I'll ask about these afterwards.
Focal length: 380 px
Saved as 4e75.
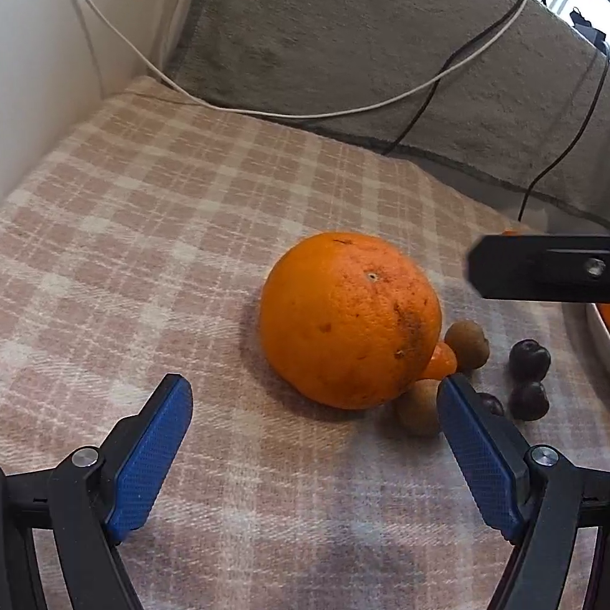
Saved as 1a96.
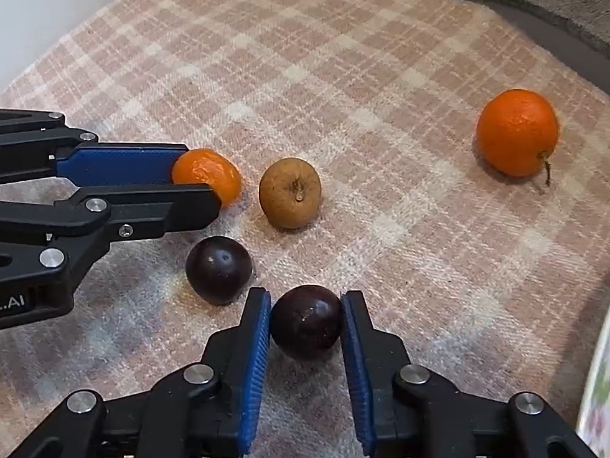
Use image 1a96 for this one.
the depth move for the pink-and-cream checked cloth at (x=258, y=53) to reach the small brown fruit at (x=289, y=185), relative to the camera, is closer
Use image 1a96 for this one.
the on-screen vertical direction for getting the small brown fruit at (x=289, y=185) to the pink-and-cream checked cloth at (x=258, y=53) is up
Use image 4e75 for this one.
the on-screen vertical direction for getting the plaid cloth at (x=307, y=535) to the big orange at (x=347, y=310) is up
